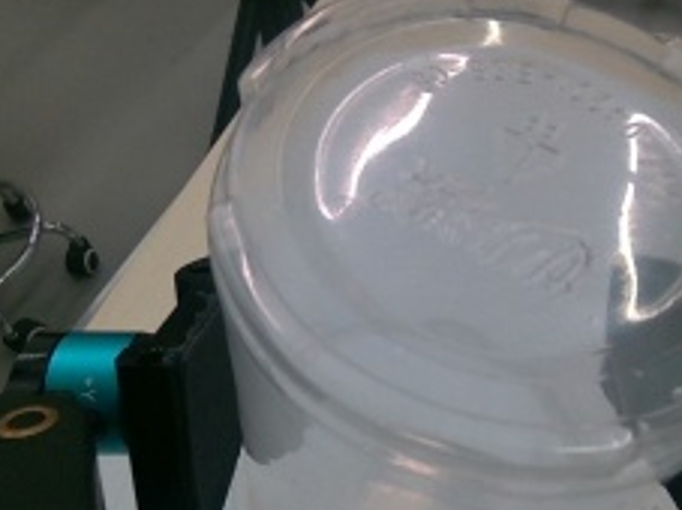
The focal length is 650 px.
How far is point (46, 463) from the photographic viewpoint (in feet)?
0.209

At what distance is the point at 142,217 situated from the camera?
1420 mm

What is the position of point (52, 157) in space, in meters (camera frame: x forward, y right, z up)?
(1.557, -0.664, 0.224)

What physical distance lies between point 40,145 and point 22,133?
7.3 centimetres

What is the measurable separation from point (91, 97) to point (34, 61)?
262mm

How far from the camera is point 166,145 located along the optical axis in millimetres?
1561

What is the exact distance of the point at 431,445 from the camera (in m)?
0.064

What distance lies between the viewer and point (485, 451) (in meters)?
0.063

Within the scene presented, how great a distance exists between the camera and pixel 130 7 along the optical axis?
1.960 m

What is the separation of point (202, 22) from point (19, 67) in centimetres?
49.9

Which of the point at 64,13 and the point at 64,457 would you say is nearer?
the point at 64,457

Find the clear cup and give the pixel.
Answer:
[512, 232]

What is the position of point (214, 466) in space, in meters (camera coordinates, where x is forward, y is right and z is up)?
(0.087, -0.017, -0.029)

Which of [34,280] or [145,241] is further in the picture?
[34,280]

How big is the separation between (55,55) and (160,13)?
12.30 inches

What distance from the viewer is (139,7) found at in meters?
1.956

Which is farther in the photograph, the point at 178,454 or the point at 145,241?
the point at 145,241

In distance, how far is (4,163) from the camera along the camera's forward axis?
155.9 centimetres
